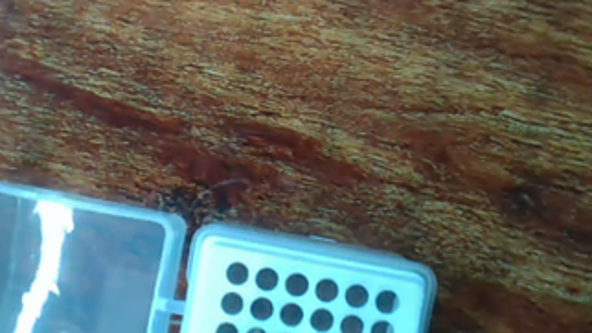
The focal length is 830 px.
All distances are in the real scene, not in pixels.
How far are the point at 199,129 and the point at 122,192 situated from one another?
0.136 ft

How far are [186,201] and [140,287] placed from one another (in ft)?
0.133

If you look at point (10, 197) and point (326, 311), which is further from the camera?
point (10, 197)

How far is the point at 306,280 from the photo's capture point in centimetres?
29.1

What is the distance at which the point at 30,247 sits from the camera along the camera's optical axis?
13.39 inches

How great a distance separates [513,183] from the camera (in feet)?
1.154

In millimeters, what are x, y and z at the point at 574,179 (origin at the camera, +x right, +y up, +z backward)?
(114, -5, -353)

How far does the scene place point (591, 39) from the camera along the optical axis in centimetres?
35.2

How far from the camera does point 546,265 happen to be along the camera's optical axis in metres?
0.353

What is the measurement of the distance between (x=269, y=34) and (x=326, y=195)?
7.2 cm

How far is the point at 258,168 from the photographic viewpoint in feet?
1.135

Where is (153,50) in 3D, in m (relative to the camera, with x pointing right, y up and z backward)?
(-0.060, 0.048, -0.343)

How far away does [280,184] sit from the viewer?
1.137 feet

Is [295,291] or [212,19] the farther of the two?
[212,19]

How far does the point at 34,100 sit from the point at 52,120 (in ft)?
0.038

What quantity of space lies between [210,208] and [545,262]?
0.139 meters

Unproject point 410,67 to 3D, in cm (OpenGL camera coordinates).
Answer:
(4.8, 4.1, -34.9)

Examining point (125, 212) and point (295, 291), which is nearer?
point (295, 291)

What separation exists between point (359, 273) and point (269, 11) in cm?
11.9

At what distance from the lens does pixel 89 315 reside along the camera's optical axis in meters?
0.342

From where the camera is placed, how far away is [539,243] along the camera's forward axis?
35.2 cm
